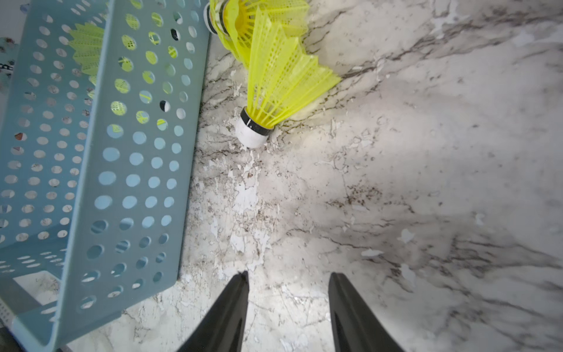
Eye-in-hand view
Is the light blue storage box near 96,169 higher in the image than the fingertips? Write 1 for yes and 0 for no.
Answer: 1.
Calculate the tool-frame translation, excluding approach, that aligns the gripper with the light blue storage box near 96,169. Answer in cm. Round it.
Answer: 12 centimetres to the left / 4 centimetres up.
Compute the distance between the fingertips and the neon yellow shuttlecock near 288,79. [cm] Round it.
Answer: 10 centimetres.
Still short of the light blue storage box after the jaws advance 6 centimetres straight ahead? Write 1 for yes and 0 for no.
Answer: 0
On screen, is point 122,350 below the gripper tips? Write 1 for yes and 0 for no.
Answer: 1.
